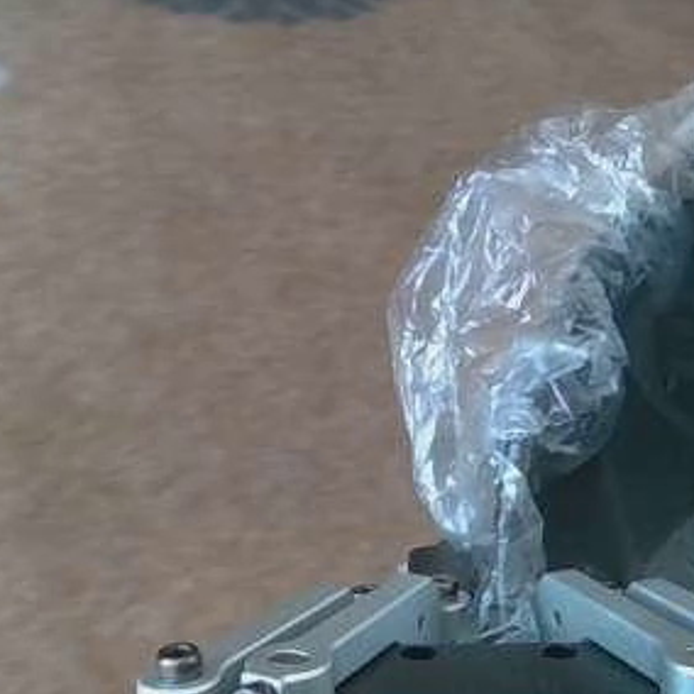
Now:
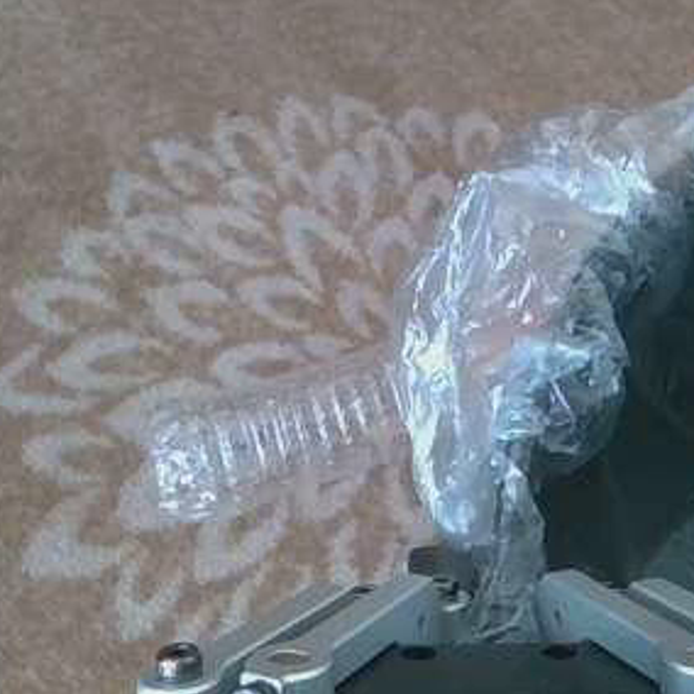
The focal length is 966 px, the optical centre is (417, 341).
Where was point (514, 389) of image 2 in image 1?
moved
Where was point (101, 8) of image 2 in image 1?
[578, 63]
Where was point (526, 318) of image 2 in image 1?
moved
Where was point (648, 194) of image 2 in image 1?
moved
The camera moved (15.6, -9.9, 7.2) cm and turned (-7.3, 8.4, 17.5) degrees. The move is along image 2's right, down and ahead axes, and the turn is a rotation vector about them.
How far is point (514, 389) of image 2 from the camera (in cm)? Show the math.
Same point in image 1: it moved, so can't triangulate
Depth ~ 17.0 cm
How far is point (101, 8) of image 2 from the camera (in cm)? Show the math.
Same point in image 1: (578, 63)
Lens distortion: small
Without the rotation = (578, 63) rotated by (7.3, -8.4, -17.5) degrees = (328, -88)
Disparity in x = 328 - 101 = 227 px
Pixels from centre = 328 - 417 = -89 px
Depth = (focal length * move right - pixels from centre * move ahead) / disparity = (966 * 15.6 - (-89) * 7.2) / 227 = (15069.6 - (-640.8)) / 227 = 15710.4 / 227 = 69.2 cm
